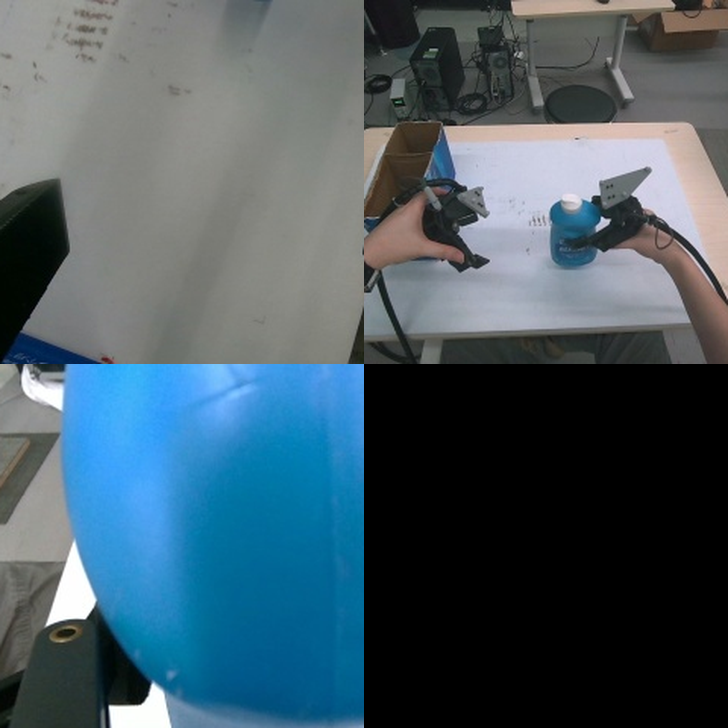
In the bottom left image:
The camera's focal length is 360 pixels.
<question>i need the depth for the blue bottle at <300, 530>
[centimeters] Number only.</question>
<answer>4.6</answer>
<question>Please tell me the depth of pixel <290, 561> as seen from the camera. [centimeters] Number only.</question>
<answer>4.8</answer>
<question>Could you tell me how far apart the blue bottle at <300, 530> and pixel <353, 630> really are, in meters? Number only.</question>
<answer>0.017</answer>
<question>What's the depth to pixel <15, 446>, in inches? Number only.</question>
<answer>62.9</answer>
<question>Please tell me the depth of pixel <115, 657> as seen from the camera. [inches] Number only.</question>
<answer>3.2</answer>
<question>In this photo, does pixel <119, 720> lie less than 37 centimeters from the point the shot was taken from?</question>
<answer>Yes</answer>
